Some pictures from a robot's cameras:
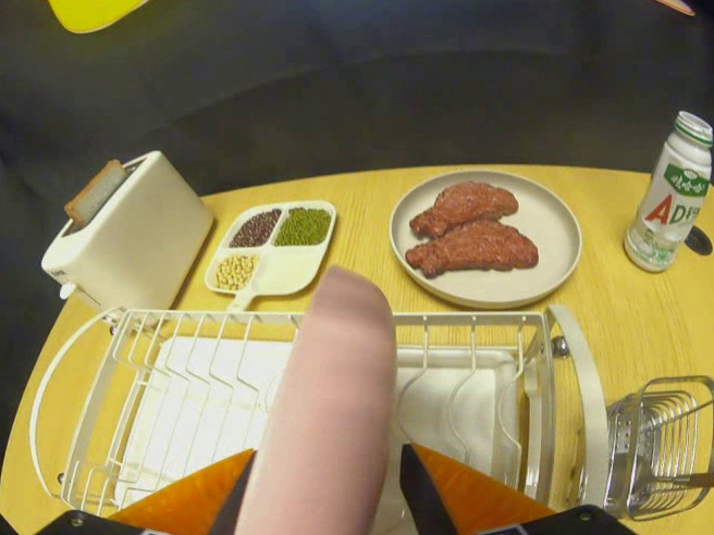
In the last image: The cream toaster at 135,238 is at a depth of 0.36 m.
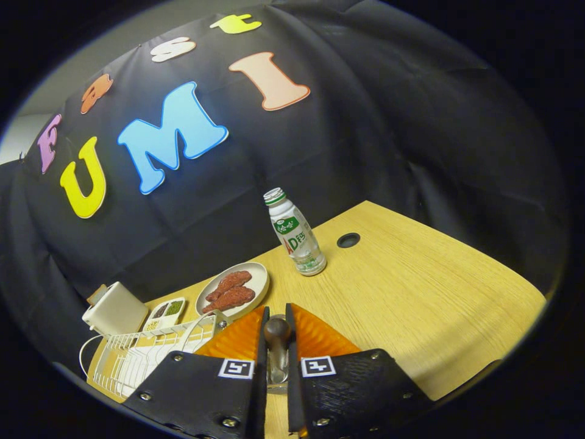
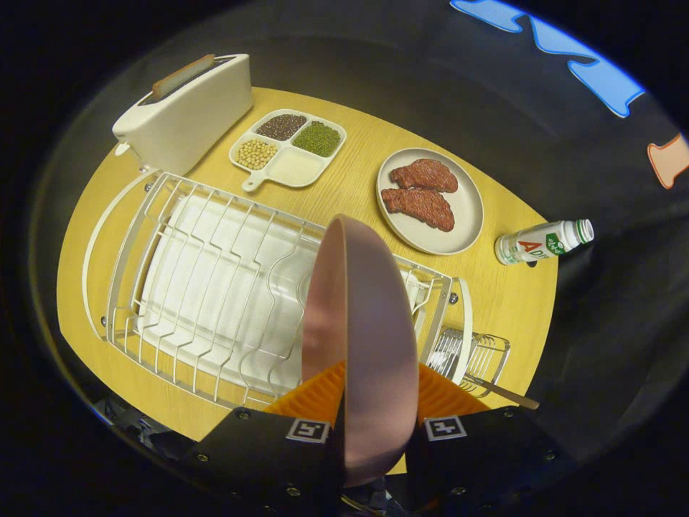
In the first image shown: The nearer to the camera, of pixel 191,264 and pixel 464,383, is pixel 464,383.
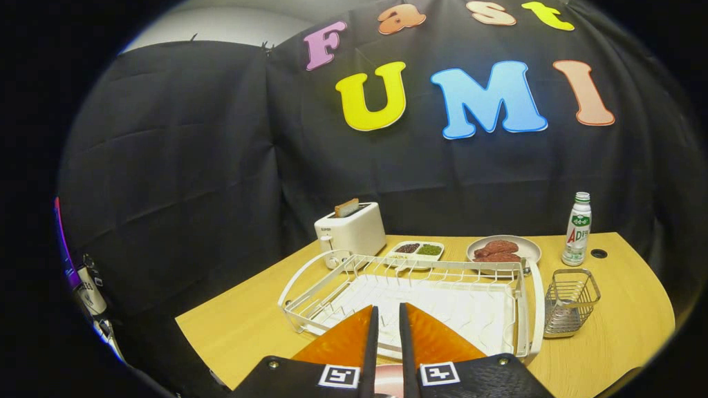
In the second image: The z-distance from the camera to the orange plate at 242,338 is 0.09 m.
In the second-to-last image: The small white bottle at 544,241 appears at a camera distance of 0.26 m.
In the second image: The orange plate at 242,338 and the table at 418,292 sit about 0.24 m from each other.
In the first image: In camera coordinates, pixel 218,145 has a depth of 0.53 m.
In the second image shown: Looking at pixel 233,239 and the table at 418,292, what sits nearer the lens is the table at 418,292.
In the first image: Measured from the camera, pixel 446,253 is 0.34 m away.
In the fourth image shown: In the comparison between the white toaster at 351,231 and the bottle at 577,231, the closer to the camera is the bottle.
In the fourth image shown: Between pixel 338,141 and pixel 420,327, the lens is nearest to pixel 420,327.
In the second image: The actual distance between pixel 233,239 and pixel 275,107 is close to 0.48 m.
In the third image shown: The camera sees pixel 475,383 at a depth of 0.24 m.
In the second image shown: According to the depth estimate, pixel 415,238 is 0.32 m from the camera.
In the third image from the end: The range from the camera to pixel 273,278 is 0.42 m.
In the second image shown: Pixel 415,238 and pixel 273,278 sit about 0.31 m from each other.
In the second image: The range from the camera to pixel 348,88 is 0.52 m.
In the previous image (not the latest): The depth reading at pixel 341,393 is 0.10 m.
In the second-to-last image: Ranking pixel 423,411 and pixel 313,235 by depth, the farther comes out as pixel 313,235.
